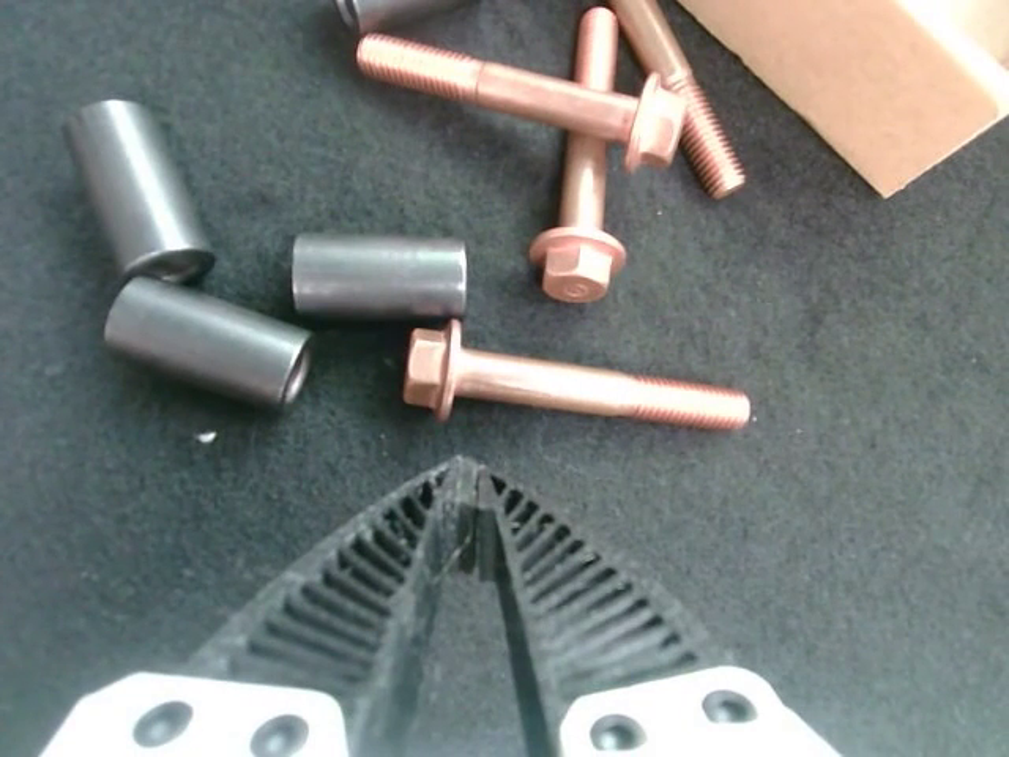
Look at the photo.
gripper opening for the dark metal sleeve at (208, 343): 0.017 metres.
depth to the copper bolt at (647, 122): 0.153 metres.
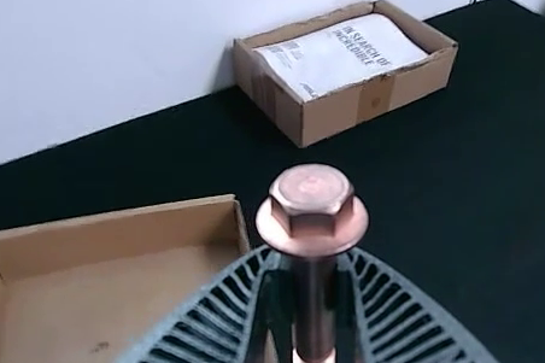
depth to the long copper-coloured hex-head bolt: 0.108 metres.
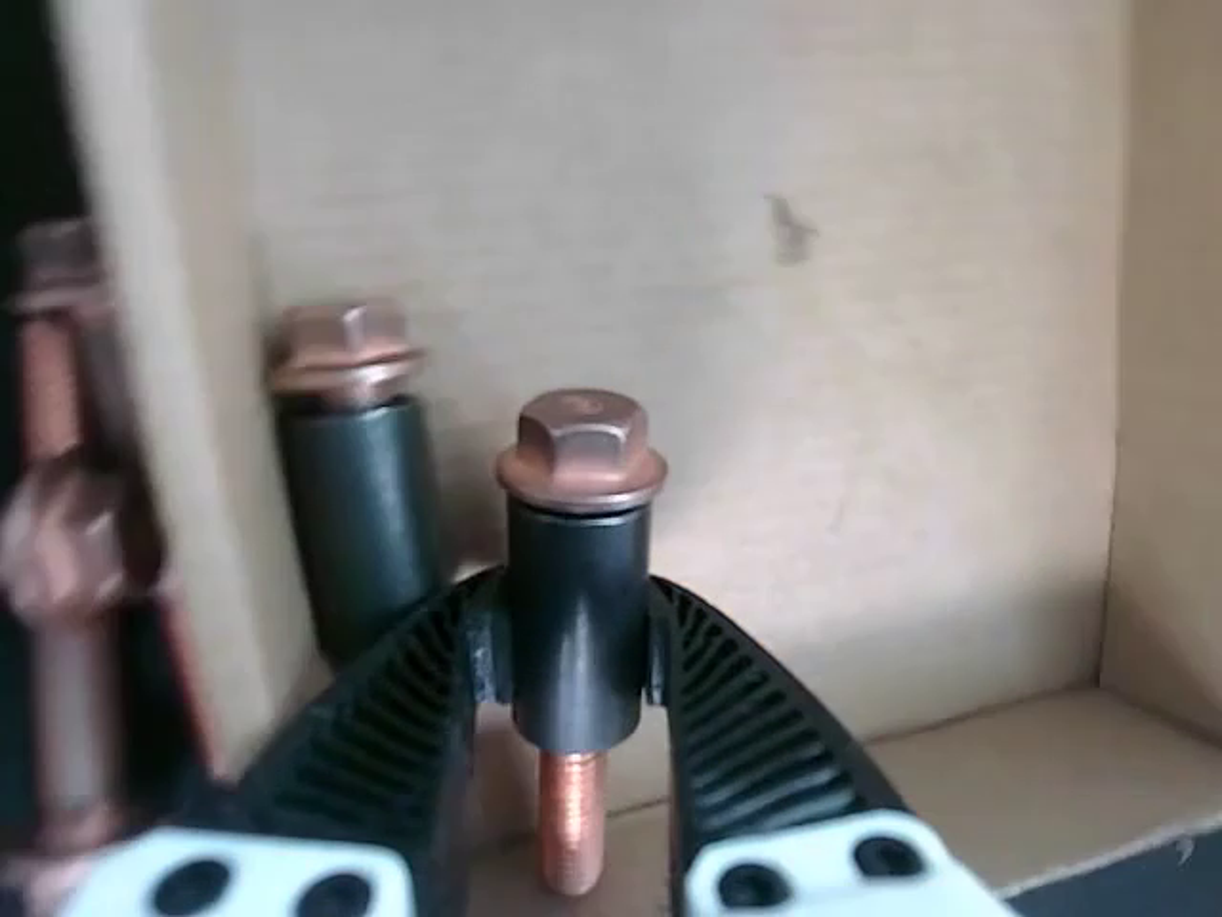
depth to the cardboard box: 0.167 metres.
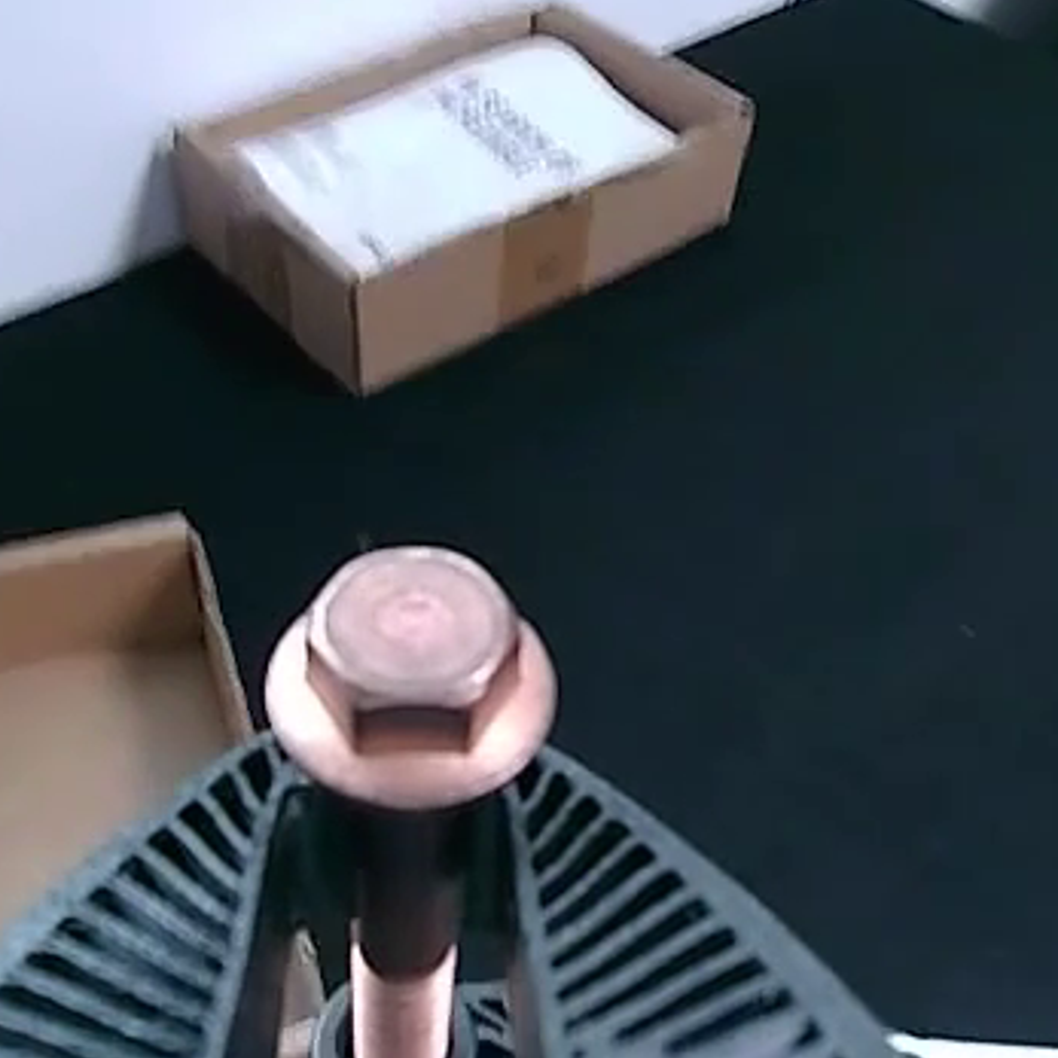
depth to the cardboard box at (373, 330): 0.445 metres.
